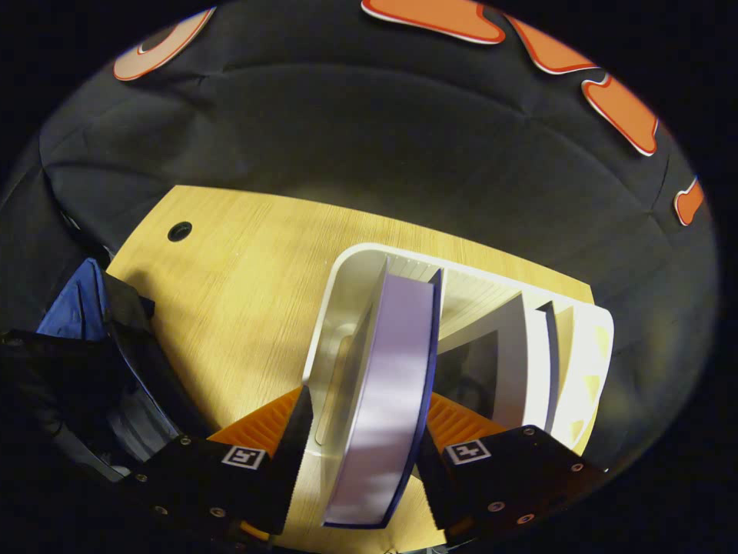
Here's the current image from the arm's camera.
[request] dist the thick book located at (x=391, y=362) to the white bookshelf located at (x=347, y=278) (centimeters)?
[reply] Estimated: 12.6 centimeters.
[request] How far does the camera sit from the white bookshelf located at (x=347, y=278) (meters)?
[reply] About 0.219 meters from the camera.
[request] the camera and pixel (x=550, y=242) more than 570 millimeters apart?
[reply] No
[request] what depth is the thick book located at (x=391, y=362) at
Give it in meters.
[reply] Its depth is about 0.104 meters.
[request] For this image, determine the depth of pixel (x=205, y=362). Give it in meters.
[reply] 0.272 meters or so.
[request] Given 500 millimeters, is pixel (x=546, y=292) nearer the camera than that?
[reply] Yes
